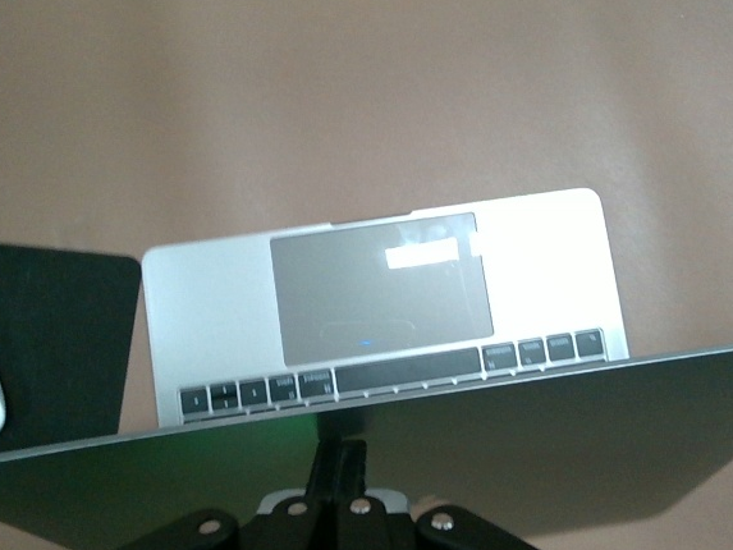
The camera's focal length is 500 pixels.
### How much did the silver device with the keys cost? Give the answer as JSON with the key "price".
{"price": "can't tell from the photo"}

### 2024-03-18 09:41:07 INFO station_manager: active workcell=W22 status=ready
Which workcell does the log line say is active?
The log line gives the active workcell as W22.

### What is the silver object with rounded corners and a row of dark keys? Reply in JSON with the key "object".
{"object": "laptop"}

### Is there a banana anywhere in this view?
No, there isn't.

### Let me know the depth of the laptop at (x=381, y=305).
~0.320 m

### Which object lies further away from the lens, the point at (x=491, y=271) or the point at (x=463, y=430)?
The point at (x=491, y=271)

